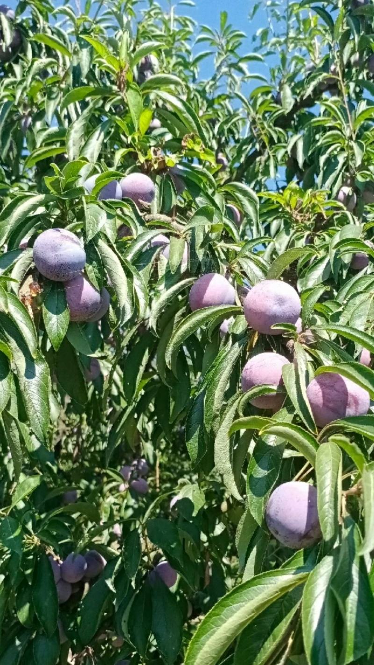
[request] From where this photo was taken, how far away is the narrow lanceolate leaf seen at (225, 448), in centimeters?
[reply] 89 cm
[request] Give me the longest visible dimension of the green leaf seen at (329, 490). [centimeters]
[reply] 8 cm
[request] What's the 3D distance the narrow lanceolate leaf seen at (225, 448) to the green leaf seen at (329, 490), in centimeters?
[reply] 19 cm
